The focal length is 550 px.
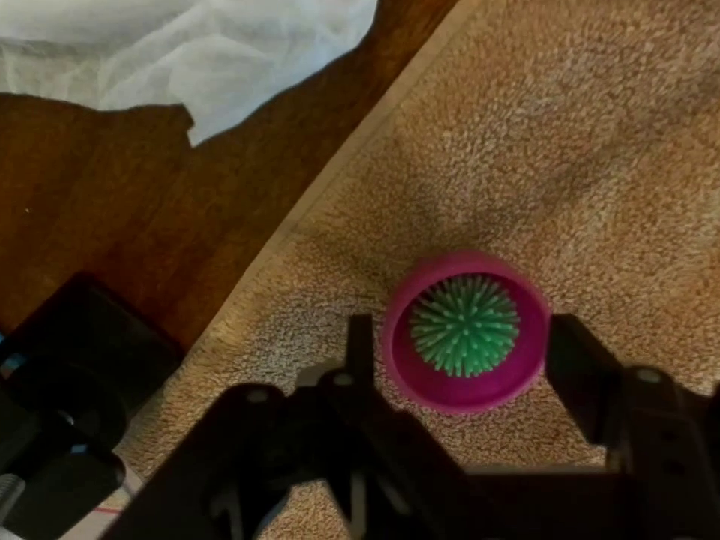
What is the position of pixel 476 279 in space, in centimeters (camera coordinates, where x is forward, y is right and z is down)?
(18.0, 3.8, 0.3)

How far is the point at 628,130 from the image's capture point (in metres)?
0.19

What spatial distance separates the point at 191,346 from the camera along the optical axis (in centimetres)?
23.0

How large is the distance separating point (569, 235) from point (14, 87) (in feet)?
0.64

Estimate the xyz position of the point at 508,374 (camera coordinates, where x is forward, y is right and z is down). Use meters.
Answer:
(0.191, 0.052, 0.037)

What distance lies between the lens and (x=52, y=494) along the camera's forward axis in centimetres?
16.8

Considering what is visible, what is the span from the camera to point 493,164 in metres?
0.20

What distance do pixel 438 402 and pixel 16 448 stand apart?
0.13 metres

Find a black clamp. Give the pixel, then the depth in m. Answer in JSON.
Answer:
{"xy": [82, 397], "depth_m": 0.183}

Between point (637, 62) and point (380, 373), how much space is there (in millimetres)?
150

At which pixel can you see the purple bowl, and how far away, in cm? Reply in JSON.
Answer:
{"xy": [466, 394], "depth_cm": 19.5}

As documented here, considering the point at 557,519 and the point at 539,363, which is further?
the point at 539,363

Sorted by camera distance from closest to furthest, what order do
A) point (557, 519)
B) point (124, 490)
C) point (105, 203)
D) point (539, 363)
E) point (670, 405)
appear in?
point (557, 519)
point (670, 405)
point (539, 363)
point (105, 203)
point (124, 490)

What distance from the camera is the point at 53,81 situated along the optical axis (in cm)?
17.2

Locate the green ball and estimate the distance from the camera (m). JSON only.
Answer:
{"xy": [464, 325], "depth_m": 0.184}

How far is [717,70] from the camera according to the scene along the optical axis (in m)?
0.18

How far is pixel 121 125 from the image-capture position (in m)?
0.20

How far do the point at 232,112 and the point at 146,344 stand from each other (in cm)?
12.2

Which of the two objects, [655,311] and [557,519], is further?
[655,311]

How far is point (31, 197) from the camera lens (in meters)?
0.20
